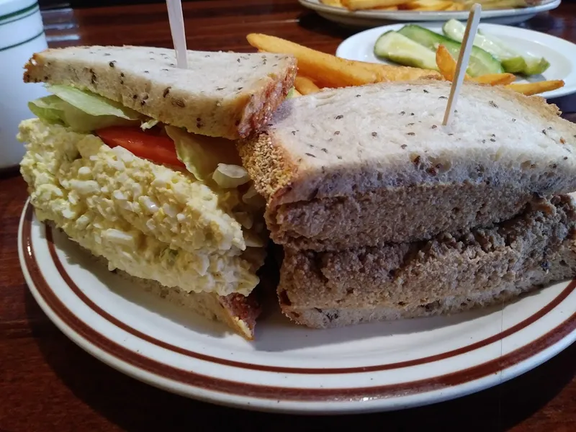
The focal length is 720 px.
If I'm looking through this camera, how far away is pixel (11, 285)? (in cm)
30.7cm
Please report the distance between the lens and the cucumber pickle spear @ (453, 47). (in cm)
46.6cm
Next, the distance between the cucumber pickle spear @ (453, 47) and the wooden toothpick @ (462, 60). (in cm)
21.9cm
